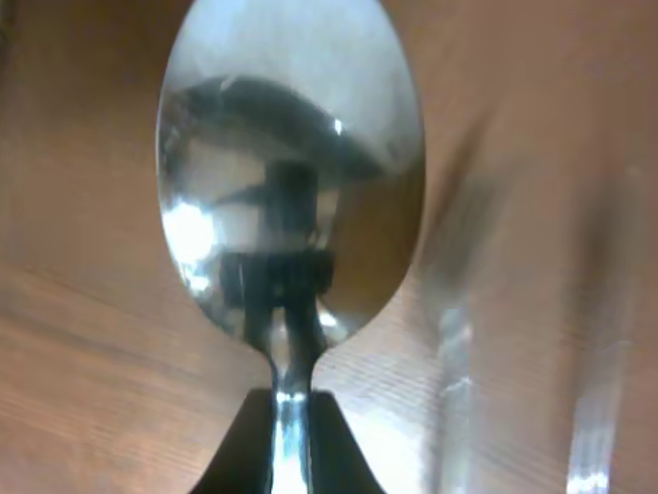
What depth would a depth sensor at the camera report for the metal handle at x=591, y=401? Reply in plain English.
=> Approximately 0.187 m.
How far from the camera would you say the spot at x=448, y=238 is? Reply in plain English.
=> Around 0.169 m.
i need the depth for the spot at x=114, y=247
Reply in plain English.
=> 0.160 m or so.
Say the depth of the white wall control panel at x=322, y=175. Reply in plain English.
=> This image doesn't seem to have a white wall control panel in it.
